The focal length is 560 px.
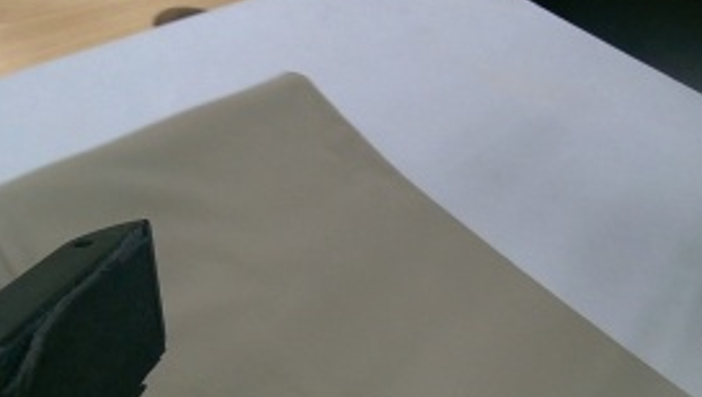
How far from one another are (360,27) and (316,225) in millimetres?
186

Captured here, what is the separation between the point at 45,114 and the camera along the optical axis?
0.27 m

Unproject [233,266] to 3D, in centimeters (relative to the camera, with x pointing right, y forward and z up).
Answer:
(-4.7, 22.8, -2.8)

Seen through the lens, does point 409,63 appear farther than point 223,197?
Yes

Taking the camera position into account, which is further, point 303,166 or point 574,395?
point 303,166

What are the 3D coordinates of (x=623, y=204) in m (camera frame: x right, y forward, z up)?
(0.154, 0.309, -0.004)

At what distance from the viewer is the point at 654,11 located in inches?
25.47

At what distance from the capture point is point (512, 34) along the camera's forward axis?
0.42m

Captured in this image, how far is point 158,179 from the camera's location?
252 millimetres

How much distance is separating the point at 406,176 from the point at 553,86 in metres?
0.16

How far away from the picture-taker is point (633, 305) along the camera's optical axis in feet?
0.85

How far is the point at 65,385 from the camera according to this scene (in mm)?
68

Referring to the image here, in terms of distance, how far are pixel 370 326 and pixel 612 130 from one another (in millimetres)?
235

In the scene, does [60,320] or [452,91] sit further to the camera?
[452,91]

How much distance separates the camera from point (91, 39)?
34.9 cm

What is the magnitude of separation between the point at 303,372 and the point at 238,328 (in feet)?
0.10

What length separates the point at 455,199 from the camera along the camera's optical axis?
284mm

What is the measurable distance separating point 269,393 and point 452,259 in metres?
0.10

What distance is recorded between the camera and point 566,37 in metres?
0.44

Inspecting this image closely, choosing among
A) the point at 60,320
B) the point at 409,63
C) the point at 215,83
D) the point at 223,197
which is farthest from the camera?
the point at 409,63

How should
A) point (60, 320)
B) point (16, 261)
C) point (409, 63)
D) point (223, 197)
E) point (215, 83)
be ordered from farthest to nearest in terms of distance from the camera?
1. point (409, 63)
2. point (215, 83)
3. point (223, 197)
4. point (16, 261)
5. point (60, 320)

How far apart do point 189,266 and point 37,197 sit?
0.07 m

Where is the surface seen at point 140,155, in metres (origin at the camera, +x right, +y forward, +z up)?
(-0.095, 0.260, 0.019)
